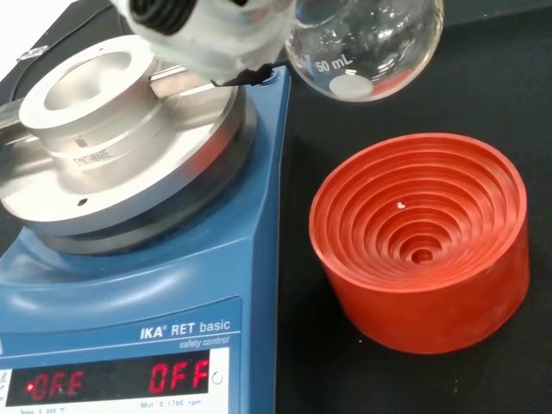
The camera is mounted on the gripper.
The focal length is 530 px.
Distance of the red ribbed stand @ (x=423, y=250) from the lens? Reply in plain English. The depth is 268mm.
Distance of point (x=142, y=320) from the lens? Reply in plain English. The depth is 233mm.
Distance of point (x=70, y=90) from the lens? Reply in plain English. The depth is 285mm.
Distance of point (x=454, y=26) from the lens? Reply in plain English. The depth is 405mm.
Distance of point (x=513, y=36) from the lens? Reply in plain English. The depth is 371mm.
